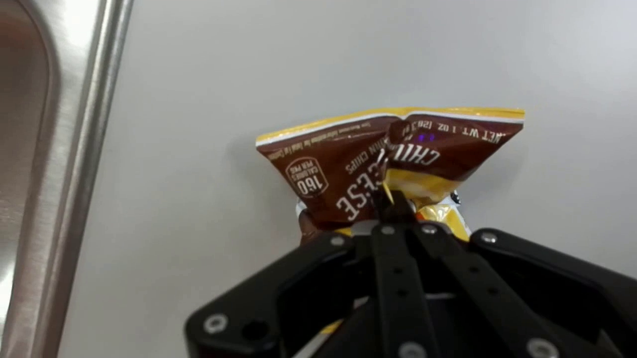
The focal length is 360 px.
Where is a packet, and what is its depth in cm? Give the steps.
Pixel: (323, 158)
Opposite edges: (385, 108), (407, 197)
Size in pixels = √((407 - 385)² + (197 - 108)²) = 92 px
Actual size ≈ 4.1 cm
Distance = focal length · actual size / size in pixels = 360 · 4.1 / 92 = 16.0 cm
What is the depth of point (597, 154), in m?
0.203
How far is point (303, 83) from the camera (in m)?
0.195
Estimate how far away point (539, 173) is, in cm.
20.6
